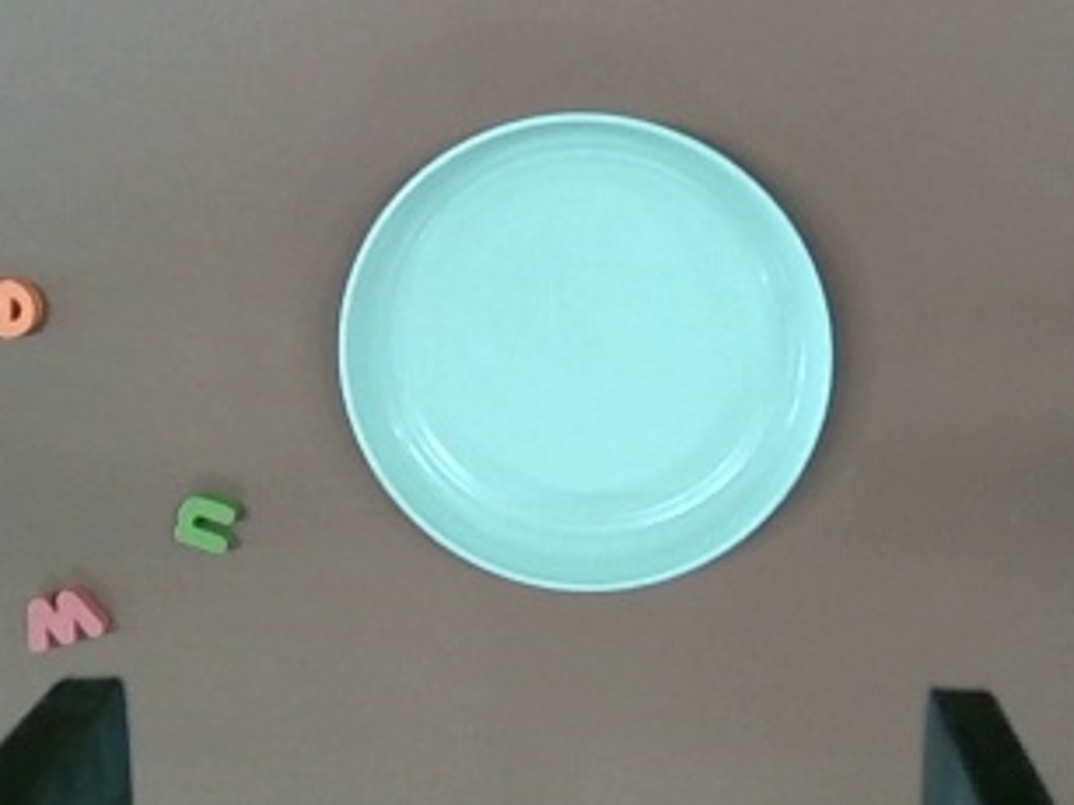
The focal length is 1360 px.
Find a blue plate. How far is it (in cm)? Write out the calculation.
Pixel: (585, 316)
Endpoints: (341, 353), (830, 353)
Apparent size = 830 - 341 = 489 px
Real size ≈ 19.8 cm
Depth = focal length · real size / apparent size = 1360 · 19.8 / 489 = 55.1 cm
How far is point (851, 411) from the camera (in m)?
0.568
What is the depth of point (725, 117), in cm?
54.9
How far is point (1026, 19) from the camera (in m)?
0.536
